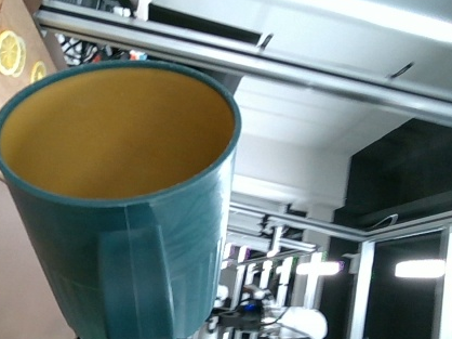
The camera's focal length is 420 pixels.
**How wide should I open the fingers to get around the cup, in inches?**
For the cup, the width is 2.6 in.

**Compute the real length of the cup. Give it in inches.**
The span of the cup along its longest direction is 4.3 in.

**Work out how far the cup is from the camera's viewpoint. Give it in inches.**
From the viewpoint of this photo, the cup is 4.3 in away.

